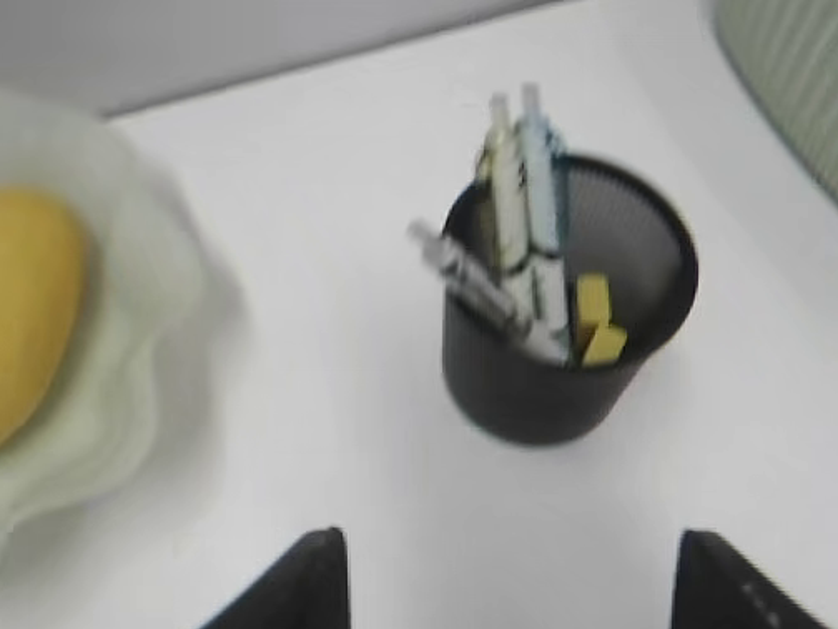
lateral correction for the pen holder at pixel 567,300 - right by 1.0 in
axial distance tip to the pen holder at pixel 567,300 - 8.5 in
